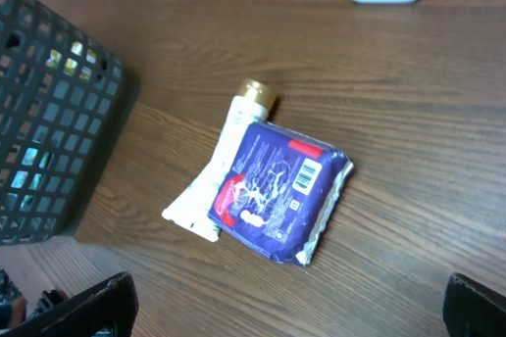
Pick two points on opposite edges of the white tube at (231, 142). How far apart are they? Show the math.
Actual span ≈ 20.8 cm
Opposite edges: (188, 230), (261, 83)
Span in pixels = sqrt((261 - 188)^2 + (230 - 83)^2) = 164 px
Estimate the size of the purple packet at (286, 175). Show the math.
Actual span ≈ 13.2 cm
Opposite edges: (253, 249), (305, 135)
Span in pixels = sqrt((305 - 253)^2 + (249 - 135)^2) = 125 px
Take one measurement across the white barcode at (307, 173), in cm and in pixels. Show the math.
Actual span ≈ 3.4 cm
Opposite edges: (299, 191), (314, 160)
Span in pixels = sqrt((314 - 299)^2 + (191 - 160)^2) = 34 px
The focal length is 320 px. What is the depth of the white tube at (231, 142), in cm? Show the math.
Depth = focal length * actual span / span in pixels = 320 * 20.8 / 164 = 40.6 cm
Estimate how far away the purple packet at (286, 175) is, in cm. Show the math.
Depth = focal length * actual span / span in pixels = 320 * 13.2 / 125 = 33.8 cm
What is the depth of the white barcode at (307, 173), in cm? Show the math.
Depth = focal length * actual span / span in pixels = 320 * 3.4 / 34 = 32.0 cm
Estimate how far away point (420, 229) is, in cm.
31.1
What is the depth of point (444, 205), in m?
0.31
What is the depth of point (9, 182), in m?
0.46
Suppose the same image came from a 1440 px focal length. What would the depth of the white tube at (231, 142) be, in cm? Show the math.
Depth = focal length * actual span / span in pixels = 1440 * 20.8 / 164 = 182.6 cm
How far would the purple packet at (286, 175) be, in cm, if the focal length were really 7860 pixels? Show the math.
Depth = focal length * actual span / span in pixels = 7860 * 13.2 / 125 = 830.0 cm
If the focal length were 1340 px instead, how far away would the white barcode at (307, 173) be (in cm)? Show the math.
Depth = focal length * actual span / span in pixels = 1340 * 3.4 / 34 = 134.0 cm
